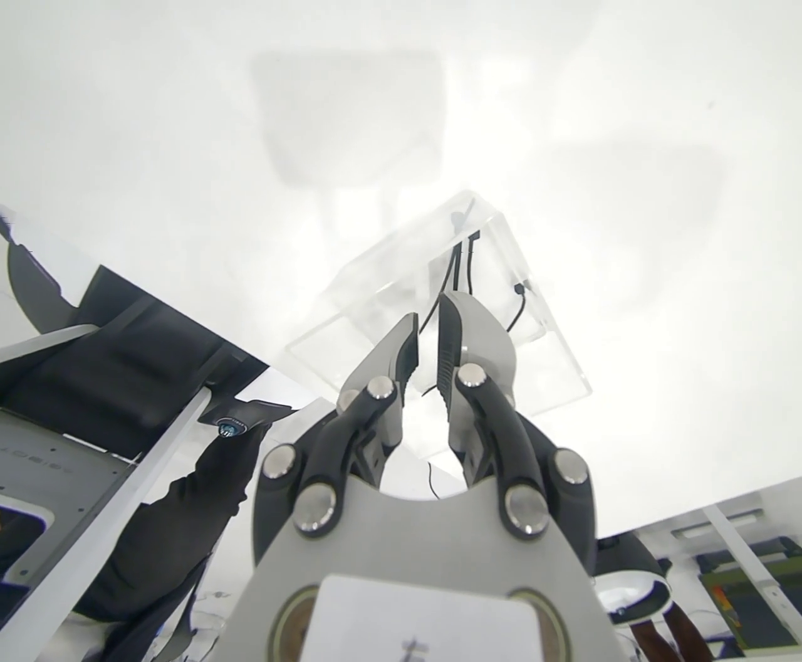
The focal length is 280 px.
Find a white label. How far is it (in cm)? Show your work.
Location: (360, 619)
Edge pixels: (311, 618), (537, 618)
Size in the image = 537 - 311 = 226 px
Physical size ~ 3.4 cm
Depth = focal length * physical size / size in the image = 280 * 3.4 / 226 = 4.2 cm
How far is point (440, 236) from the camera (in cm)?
12.7
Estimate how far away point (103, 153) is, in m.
0.111
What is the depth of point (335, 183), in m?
0.116
